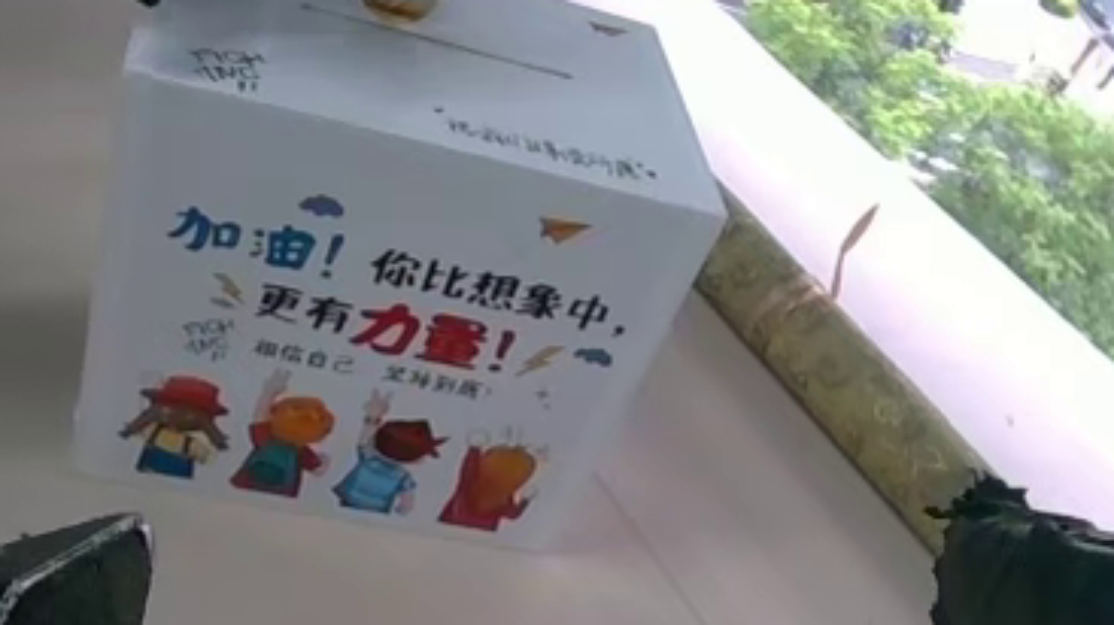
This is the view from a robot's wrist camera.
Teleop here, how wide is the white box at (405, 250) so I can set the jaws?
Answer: approximately 17.1 centimetres
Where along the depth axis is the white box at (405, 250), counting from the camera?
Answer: approximately 35.3 centimetres
